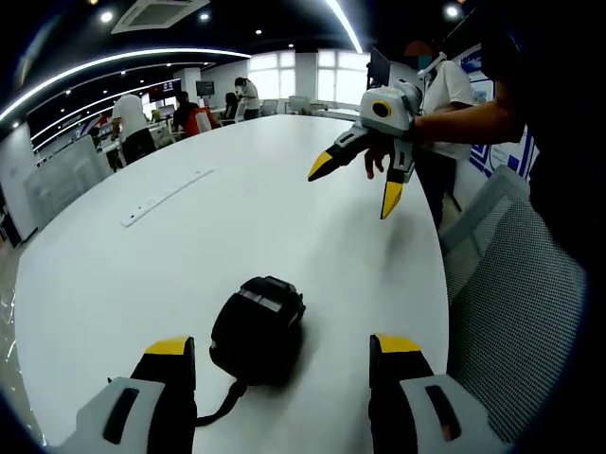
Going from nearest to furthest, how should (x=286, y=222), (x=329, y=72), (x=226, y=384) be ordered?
(x=226, y=384) → (x=286, y=222) → (x=329, y=72)

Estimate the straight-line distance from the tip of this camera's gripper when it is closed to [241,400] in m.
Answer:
0.103

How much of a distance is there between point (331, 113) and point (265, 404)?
9.707 ft

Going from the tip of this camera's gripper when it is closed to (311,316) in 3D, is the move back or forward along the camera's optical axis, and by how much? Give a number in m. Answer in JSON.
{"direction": "forward", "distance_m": 0.088}

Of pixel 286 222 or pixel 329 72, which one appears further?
pixel 329 72

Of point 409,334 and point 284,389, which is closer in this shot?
point 284,389

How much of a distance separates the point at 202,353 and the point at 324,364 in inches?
4.84

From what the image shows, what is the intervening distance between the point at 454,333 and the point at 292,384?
233mm

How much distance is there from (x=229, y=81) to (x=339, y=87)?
3318 mm

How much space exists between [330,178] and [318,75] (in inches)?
211.61

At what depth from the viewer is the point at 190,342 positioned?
0.090 metres

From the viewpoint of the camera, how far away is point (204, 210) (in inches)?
14.02

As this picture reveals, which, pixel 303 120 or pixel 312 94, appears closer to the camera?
pixel 303 120

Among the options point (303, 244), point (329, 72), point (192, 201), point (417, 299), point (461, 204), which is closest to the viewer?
point (417, 299)

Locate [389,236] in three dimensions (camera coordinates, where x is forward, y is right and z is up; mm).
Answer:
(302, 157, 3)

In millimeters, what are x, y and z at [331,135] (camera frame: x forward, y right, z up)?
(842, 180, 485)

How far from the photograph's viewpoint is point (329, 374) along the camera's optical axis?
0.155 metres

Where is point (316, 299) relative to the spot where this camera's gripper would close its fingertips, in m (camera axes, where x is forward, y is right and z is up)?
(0.105, 0.023, -0.011)

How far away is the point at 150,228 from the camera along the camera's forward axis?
1.040 feet

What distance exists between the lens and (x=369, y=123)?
234mm

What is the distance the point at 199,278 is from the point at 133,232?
8.82 inches

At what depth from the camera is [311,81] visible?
4.057m

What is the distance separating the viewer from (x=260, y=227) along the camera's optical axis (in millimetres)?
317

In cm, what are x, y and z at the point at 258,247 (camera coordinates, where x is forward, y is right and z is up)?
(28.3, -4.9, -1.2)

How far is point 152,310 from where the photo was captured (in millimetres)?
195

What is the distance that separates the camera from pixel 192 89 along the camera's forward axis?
12.910 ft

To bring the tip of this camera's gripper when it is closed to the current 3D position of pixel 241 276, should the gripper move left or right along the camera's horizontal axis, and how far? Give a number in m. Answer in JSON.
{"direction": "left", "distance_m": 0.068}
